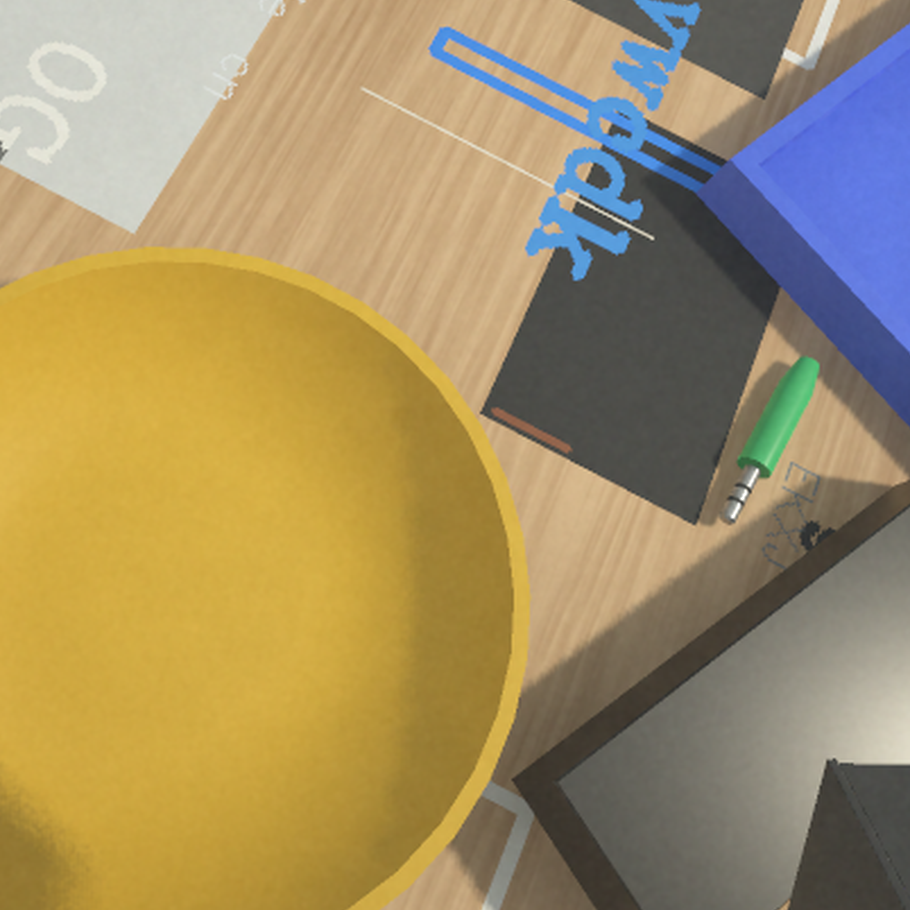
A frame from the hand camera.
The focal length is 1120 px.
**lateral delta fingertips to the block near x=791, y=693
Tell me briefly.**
Something like 8.2 centimetres to the right.

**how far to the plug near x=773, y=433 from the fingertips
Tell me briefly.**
Around 16.0 centimetres to the plug near x=773, y=433.

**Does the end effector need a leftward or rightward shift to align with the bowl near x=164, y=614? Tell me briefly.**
Going by the photo, left.

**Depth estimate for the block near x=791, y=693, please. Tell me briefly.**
Around 20.2 centimetres.

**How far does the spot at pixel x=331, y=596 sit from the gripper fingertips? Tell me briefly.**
About 10.2 centimetres.

